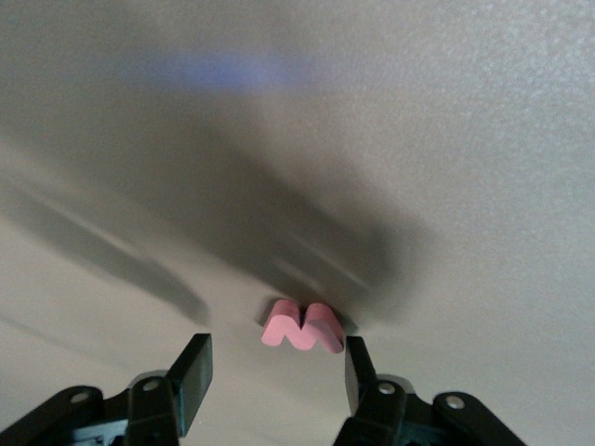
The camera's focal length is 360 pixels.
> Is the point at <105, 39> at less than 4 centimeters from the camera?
Nope
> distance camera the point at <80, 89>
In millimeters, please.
About 99 millimeters
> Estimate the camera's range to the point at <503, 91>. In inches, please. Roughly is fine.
About 3 inches
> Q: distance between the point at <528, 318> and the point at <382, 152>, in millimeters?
About 87 millimeters
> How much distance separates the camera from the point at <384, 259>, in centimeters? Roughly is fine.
About 12 centimeters
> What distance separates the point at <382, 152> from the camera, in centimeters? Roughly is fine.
About 10 centimeters
